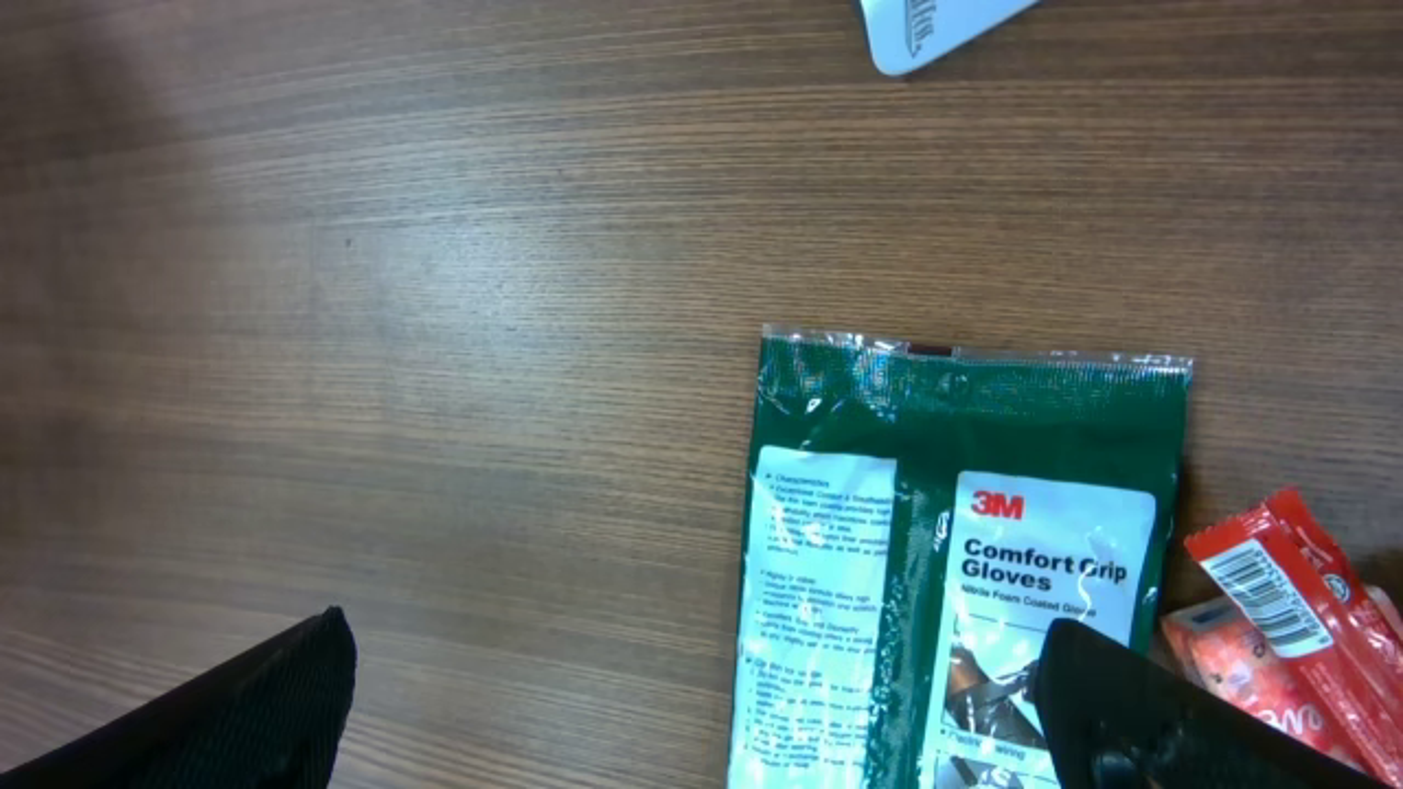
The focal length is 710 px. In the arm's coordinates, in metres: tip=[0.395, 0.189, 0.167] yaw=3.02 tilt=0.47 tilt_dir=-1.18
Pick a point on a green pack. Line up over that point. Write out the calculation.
Green pack: pixel (961, 489)
Going straight down, the gripper lands at: (807, 480)
Offset right in the picture ≈ 0.051 m
Offset up in the picture ≈ 0.000 m
Picture right, in the arm's axes = (cos(yaw), sin(yaw)) = (cos(3.02), sin(3.02)) = (-0.993, 0.121)
Picture up, in the arm's axes = (-sin(yaw), cos(yaw)) = (-0.121, -0.993)
Move = offset right × picture right + offset up × picture up = 0.051 × (-0.993, 0.121) + 0.000 × (-0.121, -0.993) = (-0.051, 0.006) m
New position = tip + move = (0.395, 0.189) + (-0.051, 0.006) = (0.344, 0.195) m
Distance to move = √((-0.051)² + 0.006²) = 0.051 m
Lined up before the move (within 0.02 m)? 0.051 ≥ 0.02, so no
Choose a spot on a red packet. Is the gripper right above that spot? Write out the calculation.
Red packet: pixel (1250, 555)
Going straight down, the gripper lands at: (807, 480)
Offset right in the picture ≈ 0.130 m
Offset up in the picture ≈ -0.013 m
Picture right, in the arm's axes = (cos(yaw), sin(yaw)) = (cos(3.02), sin(3.02)) = (-0.993, 0.121)
Picture up, in the arm's axes = (-sin(yaw), cos(yaw)) = (-0.121, -0.993)
Move = offset right × picture right + offset up × picture up = 0.130 × (-0.993, 0.121) + (-0.013) × (-0.121, -0.993) = (-0.128, 0.029) m
New position = tip + move = (0.395, 0.189) + (-0.128, 0.029) = (0.267, 0.218) m
Distance to move = √((-0.128)² + 0.029²) = 0.131 m
Lined up (within 0.02 m)? 0.131 ≥ 0.02, so no
